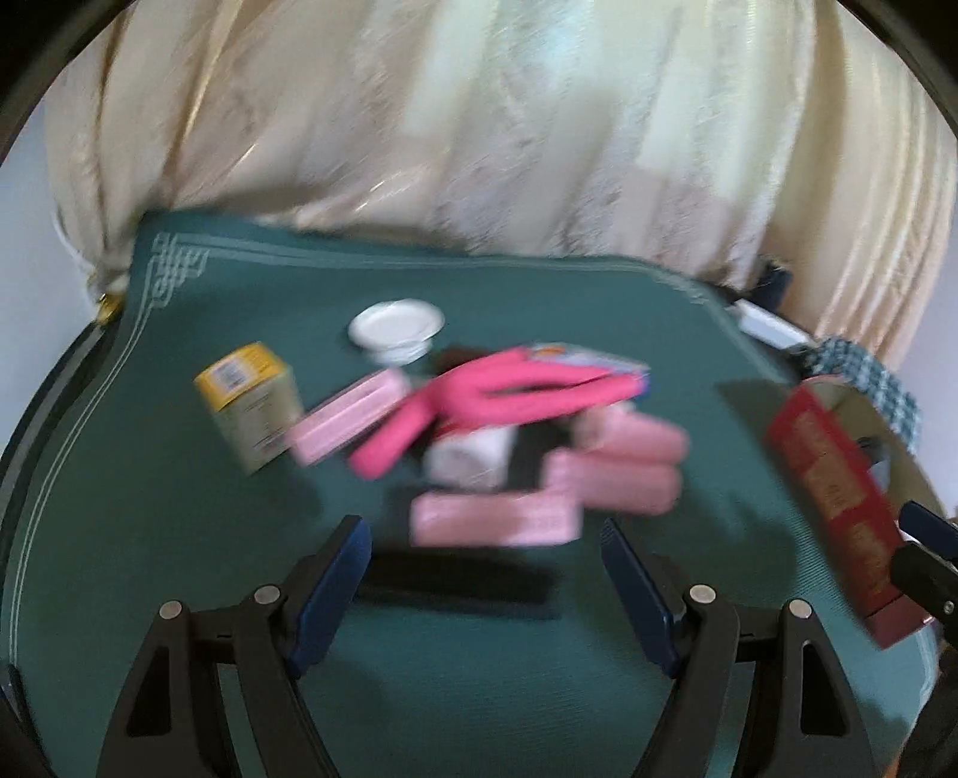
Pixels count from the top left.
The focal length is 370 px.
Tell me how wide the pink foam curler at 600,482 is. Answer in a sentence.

The physical width of the pink foam curler at 600,482 comes out to 0.027 metres.

